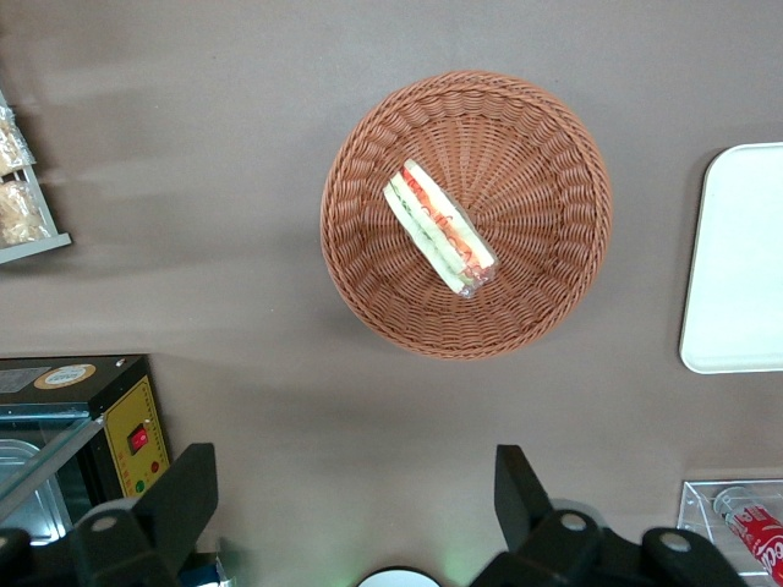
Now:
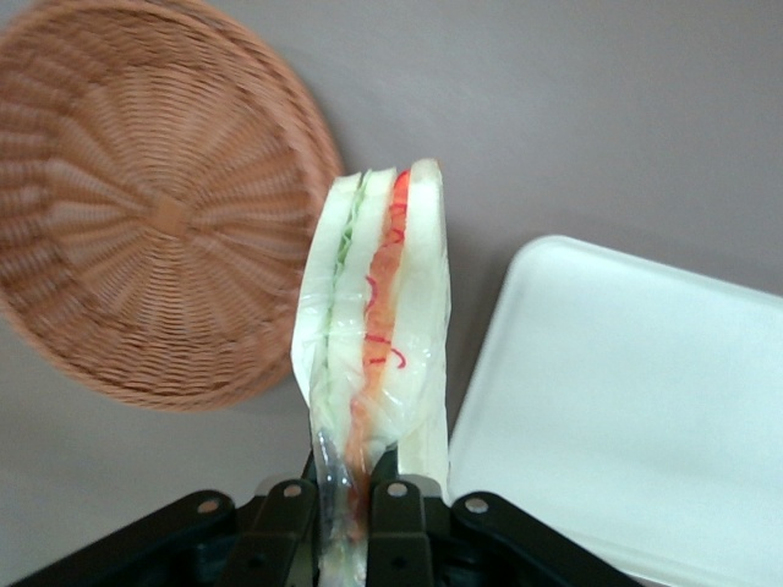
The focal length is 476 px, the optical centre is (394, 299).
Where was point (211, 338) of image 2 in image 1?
[499, 299]
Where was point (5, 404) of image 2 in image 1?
[347, 399]
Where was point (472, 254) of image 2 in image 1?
[671, 181]
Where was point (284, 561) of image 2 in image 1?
on the gripper
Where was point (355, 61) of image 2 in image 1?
[565, 76]
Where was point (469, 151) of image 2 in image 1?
[657, 110]
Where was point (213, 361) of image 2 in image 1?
[510, 313]
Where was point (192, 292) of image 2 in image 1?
hidden
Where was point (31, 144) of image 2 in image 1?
[356, 205]
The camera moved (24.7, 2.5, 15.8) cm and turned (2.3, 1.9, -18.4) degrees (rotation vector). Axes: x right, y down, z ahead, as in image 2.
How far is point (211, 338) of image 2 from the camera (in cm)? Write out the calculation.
In image 1: (499, 299)
Lens distortion: small
With the camera's turn undone = (499, 299) rotated by (-2.3, -1.9, 18.4) degrees = (475, 348)
Disparity in x = 475 - 211 = 264 px
Pixels from centre = 475 - 394 = 81 px
Depth = (focal length · move right - pixels from centre · move ahead) / disparity = (476 · 24.7 - 81 · 15.8) / 264 = (11757.2 - 1279.8) / 264 = 10477.4 / 264 = 39.7 cm
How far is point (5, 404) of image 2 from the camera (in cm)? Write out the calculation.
In image 1: (347, 399)
Lens distortion: small
With the camera's turn undone = (347, 399) rotated by (-2.3, -1.9, 18.4) degrees = (298, 397)
Disparity in x = 298 - 5 = 293 px
Pixels from centre = 298 - 394 = -96 px
Depth = (focal length · move right - pixels from centre · move ahead) / disparity = (476 · 24.7 - (-96) · 15.8) / 293 = (11757.2 - (-1516.8)) / 293 = 13274 / 293 = 45.3 cm
